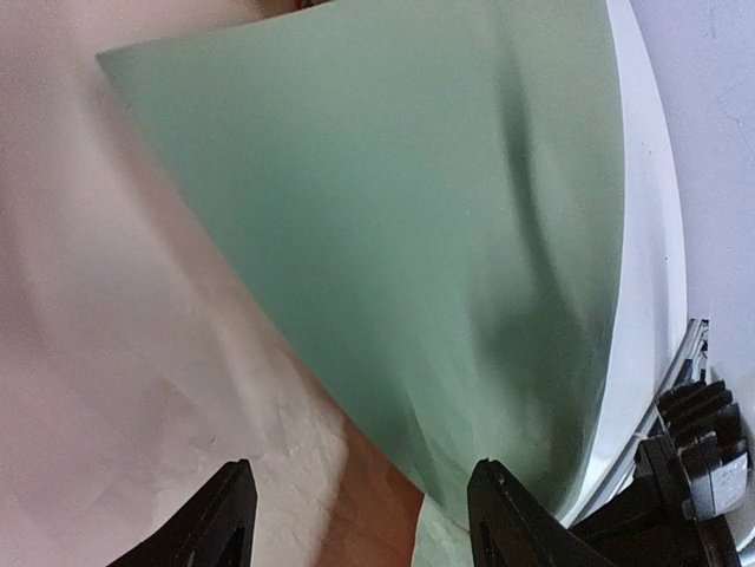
vertical error from the gripper's centerline to the green paper near 402,168, wrist view: Up 0.058 m
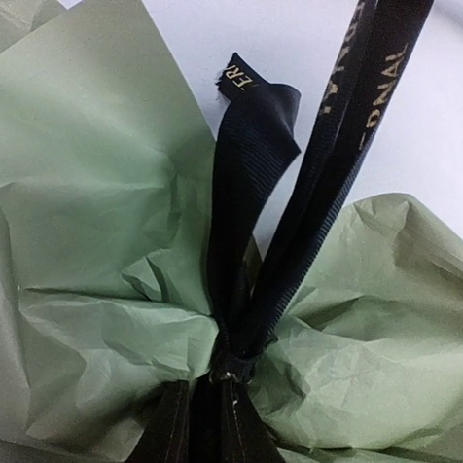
vertical error from the gripper's centerline to the olive-green paper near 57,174, wrist view: Up 0.052 m
